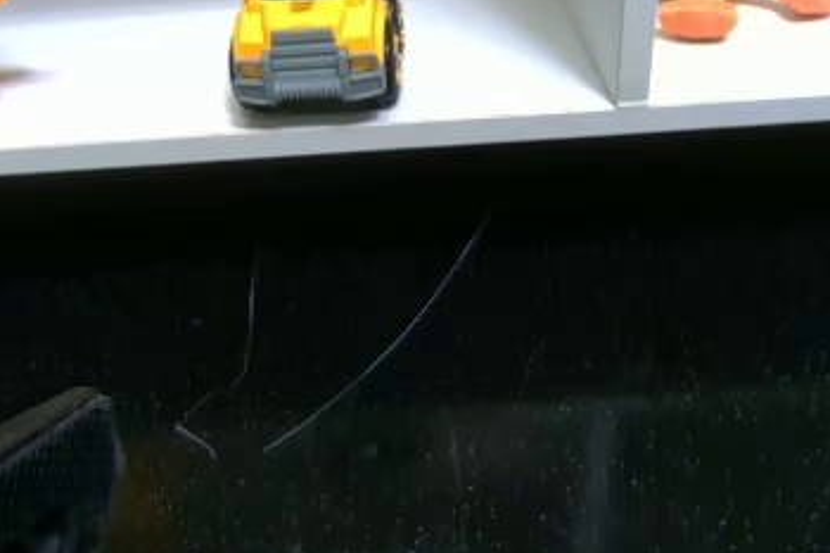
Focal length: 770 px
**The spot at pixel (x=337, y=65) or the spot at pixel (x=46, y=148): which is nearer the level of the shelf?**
the spot at pixel (x=46, y=148)

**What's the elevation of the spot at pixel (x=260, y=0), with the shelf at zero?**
~4.7 centimetres

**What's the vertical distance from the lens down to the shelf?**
~14.3 centimetres

